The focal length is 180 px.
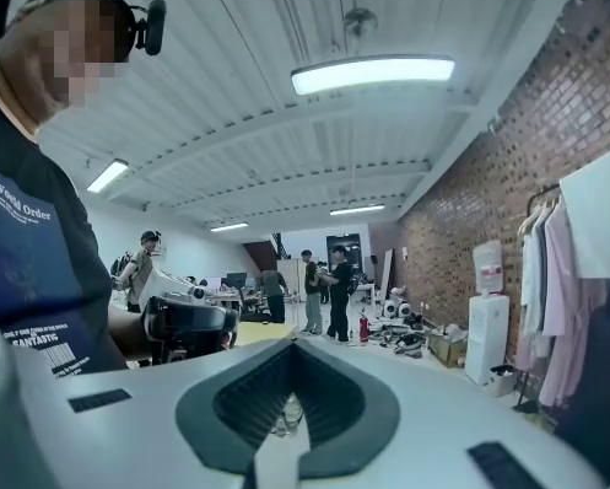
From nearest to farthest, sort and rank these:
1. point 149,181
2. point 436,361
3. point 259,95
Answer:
point 259,95, point 436,361, point 149,181

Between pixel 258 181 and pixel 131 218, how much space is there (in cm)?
272.8

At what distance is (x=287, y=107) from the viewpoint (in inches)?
66.11

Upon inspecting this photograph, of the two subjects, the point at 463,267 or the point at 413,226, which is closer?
the point at 463,267

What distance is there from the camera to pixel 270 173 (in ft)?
9.747

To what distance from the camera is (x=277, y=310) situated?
3056mm

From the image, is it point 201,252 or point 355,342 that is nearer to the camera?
point 355,342

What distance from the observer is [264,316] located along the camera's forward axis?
2.996 meters

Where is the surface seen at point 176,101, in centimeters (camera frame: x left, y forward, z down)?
(123.1, 131.3, -141.8)

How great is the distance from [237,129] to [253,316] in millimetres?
2756

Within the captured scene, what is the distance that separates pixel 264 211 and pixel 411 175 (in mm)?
3494

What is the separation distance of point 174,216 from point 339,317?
14.232 feet

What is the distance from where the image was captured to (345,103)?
1.548m

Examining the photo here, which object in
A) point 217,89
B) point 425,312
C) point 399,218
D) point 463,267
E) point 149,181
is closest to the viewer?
point 217,89

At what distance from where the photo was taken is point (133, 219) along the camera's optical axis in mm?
2885

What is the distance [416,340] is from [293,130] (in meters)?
3.210

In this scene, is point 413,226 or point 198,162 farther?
point 413,226

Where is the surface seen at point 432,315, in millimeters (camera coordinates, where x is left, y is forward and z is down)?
(-2263, 2814, 1222)

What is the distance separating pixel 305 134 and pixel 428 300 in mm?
3385

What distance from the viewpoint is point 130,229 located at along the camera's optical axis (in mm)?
2815

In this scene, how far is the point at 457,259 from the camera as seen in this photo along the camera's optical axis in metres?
2.144

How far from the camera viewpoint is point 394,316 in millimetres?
3845

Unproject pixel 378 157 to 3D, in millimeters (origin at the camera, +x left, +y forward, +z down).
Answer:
(-1154, 2668, -1346)
